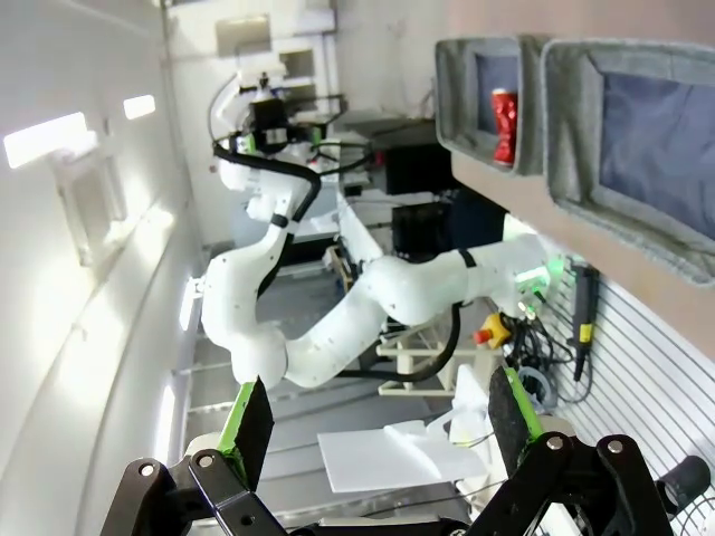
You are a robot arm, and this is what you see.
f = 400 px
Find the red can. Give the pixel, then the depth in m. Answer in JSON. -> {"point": [505, 112], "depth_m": 0.604}
